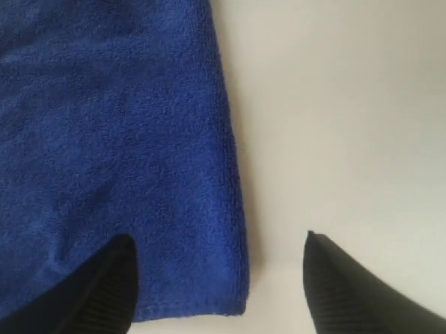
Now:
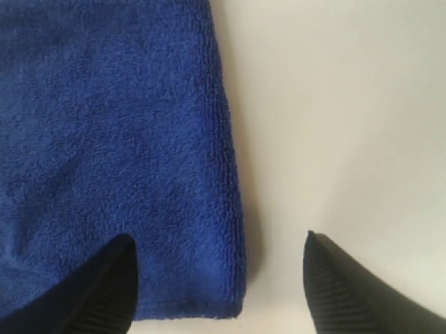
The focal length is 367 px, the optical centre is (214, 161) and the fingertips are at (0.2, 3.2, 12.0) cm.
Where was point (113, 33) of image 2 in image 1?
[144, 81]
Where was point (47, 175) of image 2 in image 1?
[87, 194]
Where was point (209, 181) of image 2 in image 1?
[220, 202]
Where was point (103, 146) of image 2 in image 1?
[133, 171]
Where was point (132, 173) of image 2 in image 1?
[156, 194]
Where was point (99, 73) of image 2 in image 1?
[132, 113]
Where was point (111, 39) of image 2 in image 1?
[142, 86]
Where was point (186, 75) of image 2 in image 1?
[202, 116]
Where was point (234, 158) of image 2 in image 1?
[239, 183]
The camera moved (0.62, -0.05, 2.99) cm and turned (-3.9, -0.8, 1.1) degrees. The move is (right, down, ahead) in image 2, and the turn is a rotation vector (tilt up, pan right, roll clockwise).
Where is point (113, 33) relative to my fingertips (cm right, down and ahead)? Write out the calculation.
In image 1: (144, 81)
Lens distortion: small
Without the rotation = (144, 81) rotated by (3.9, 0.8, -1.1) degrees = (146, 56)
Shift in x = 146 − 113 = 33 px
Pixels from centre = 146 − 214 = -68 px
Depth = (focal length × move right − pixels from centre × move ahead) ÷ shift = (367 × 0.62 − (-68) × 2.99) ÷ 33 = (227.54 − (-203.32)) ÷ 33 = 430.86 ÷ 33 = 13.1 cm
Right of the camera = (x − centre x) × depth ÷ focal length = (113 − 214) × 13.1 ÷ 367 = -3.6 cm
Down from the camera = (y − centre y) × depth ÷ focal length = (33 − 161) × 13.1 ÷ 367 = -4.6 cm
Offset = (right, down, depth) − fingertips = (-3.6, -4.6, 13.1) − (0.2, 3.2, 12.0) = (-3.8, -7.8, 1.1) cm
Would closing now pinch that exact spot? no
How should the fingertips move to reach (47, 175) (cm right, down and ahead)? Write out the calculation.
In image 1: (87, 194)
Lens distortion: small
Without the rotation = (87, 194) rotated by (3.9, 0.8, -1.1) degrees = (94, 171)
Shift in x = 94 − 47 = 47 px
Pixels from centre = 94 − 214 = -120 px
Depth = (focal length × move right − pixels from centre × move ahead) ÷ shift = (367 × 0.62 − (-120) × 2.99) ÷ 47 = (227.54 − (-358.8)) ÷ 47 = 586.34 ÷ 47 = 12.5 cm
Right of the camera = (x − centre x) × depth ÷ focal length = (47 − 214) × 12.5 ÷ 367 = -5.7 cm
Down from the camera = (y − centre y) × depth ÷ focal length = (175 − 161) × 12.5 ÷ 367 = 0.5 cm
Offset = (right, down, depth) − fingertips = (-5.7, 0.5, 12.5) − (0.2, 3.2, 12.0) = (-5.9, -2.7, 0.5) cm
Would closing now pinch that exact spot? no
